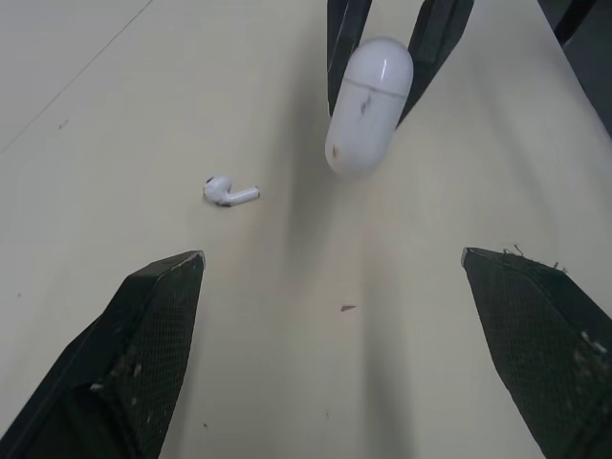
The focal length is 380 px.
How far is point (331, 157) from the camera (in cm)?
10.4
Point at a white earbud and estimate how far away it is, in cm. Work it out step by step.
Location: (217, 186)
Endpoints: (204, 191), (259, 191)
Size in pixels = 259 − 204 = 55 px
Real size ≈ 2.9 cm
Depth = focal length × real size ÷ size in pixels = 380 × 2.9 ÷ 55 = 20.0 cm
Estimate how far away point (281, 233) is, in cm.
19.1
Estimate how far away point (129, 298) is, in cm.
6.9
